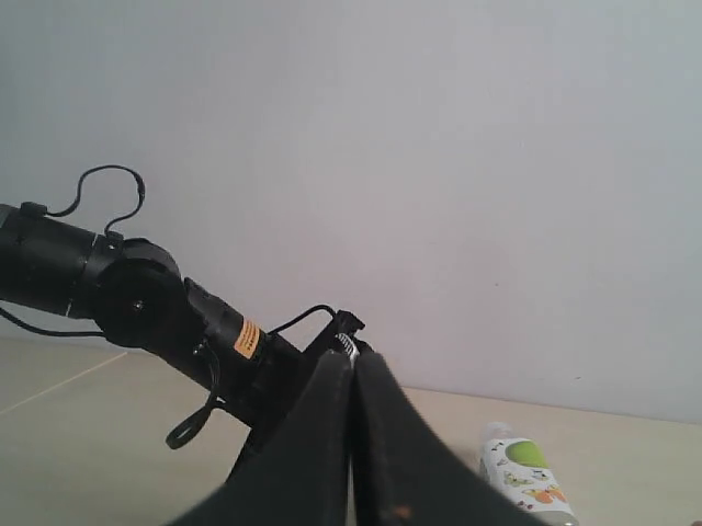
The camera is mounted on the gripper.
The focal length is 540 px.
Input: Out of the white-label bottle at (527, 475) and the surface at (236, 356), which is closer in? Tell me briefly.
Output: The surface at (236, 356).
Input: For the log: distance between the white-label bottle at (527, 475) and the surface at (607, 284)? Tell me briefly.
Output: About 268 mm, straight-line.
Input: What's the camera's distance to the surface at (229, 402)? Answer in a sentence.
Output: The surface at (229, 402) sits about 412 mm away.
Input: Can you measure the surface at (632, 77) to the surface at (229, 402)? Tell me briefly.
Output: Best guess: 512 mm.
